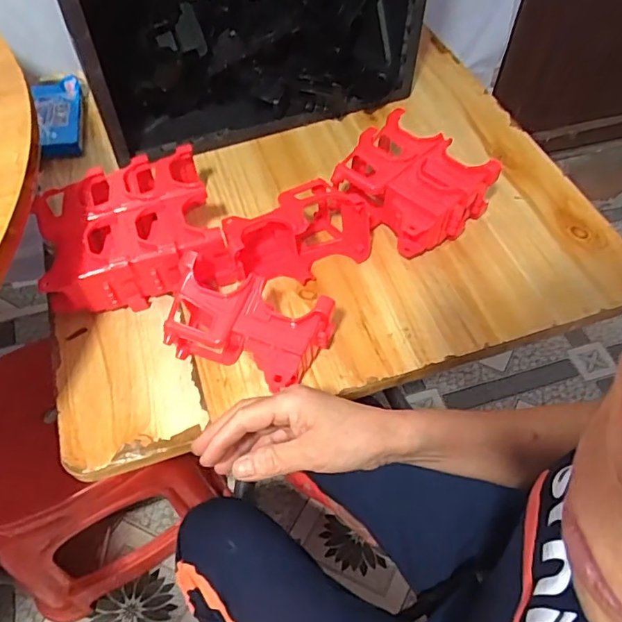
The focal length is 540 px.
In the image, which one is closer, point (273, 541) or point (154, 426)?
point (154, 426)

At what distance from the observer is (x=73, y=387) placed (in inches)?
20.32

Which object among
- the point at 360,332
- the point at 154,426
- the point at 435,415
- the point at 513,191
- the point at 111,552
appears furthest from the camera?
the point at 111,552

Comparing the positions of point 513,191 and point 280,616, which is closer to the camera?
point 280,616

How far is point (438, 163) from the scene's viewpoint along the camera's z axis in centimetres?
60.8

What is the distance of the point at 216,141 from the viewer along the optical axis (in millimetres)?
715

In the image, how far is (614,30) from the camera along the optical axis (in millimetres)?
1331

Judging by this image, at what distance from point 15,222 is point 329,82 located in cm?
45.2

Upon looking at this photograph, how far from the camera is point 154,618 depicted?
870 millimetres

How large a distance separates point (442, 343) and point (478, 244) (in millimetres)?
159

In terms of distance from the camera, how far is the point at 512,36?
1255 millimetres

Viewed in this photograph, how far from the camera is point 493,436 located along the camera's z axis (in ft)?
1.343

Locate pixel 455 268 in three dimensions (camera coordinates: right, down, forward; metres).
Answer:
(0.165, -0.049, 0.618)

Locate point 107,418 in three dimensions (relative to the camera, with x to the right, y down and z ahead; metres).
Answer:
(-0.188, 0.099, 0.501)

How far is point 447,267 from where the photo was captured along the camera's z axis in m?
0.618

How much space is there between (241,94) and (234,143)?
0.229ft

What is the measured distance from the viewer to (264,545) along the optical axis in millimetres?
588

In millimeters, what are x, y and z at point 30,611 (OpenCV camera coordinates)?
(-453, 485, 872)

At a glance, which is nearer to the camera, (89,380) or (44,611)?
(89,380)

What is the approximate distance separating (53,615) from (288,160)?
78.7 centimetres

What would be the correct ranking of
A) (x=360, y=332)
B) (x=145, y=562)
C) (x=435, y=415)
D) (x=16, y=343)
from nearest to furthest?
(x=435, y=415), (x=360, y=332), (x=145, y=562), (x=16, y=343)

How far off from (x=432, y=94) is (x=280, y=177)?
29.3 cm

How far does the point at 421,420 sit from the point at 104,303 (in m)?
0.337
